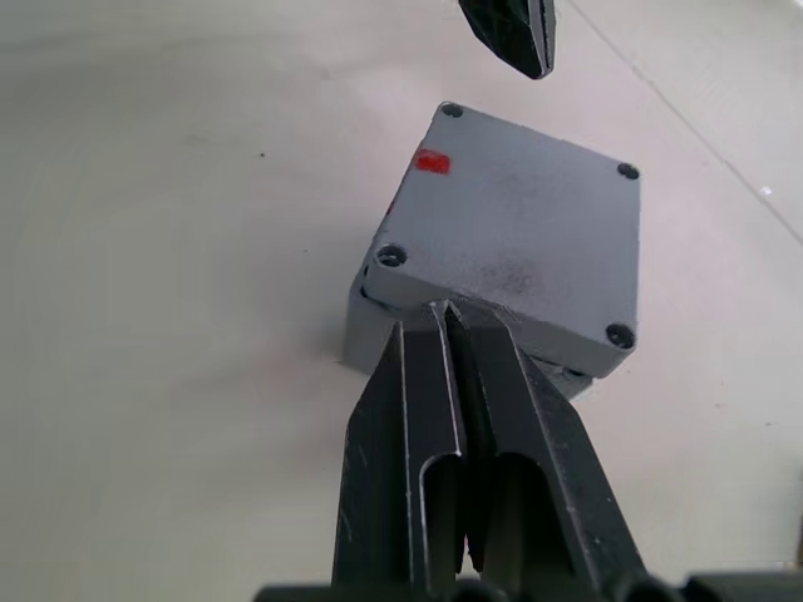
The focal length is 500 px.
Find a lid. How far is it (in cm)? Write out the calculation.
Position in the image: (527, 245)
Endpoints: (397, 195), (636, 279)
Size in pixels = sqrt((636 - 397)^2 + (279 - 195)^2) = 253 px
Physical size ≈ 6.7 cm
Depth = focal length * physical size / size in pixels = 500 * 6.7 / 253 = 13.2 cm
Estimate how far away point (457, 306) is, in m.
0.111
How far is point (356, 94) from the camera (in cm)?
24.9
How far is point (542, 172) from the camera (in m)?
0.149
